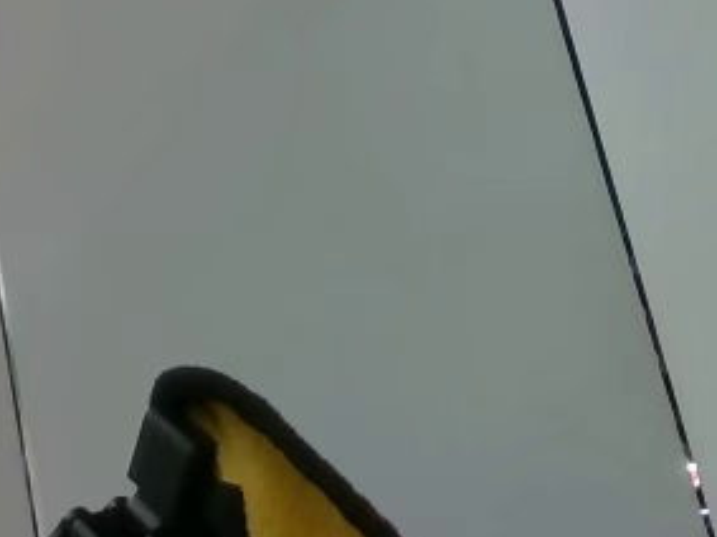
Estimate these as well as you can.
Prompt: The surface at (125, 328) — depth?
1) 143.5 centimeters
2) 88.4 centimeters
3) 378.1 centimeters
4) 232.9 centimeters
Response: 2

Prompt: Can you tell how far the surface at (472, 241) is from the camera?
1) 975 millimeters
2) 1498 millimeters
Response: 1

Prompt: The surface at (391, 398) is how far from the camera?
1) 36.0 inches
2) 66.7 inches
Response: 1

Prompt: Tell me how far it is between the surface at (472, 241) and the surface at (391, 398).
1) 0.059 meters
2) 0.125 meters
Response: 2

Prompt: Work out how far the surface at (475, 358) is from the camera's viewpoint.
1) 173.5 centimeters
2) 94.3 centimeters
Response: 2

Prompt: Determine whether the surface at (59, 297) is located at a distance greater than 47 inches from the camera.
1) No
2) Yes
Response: 1

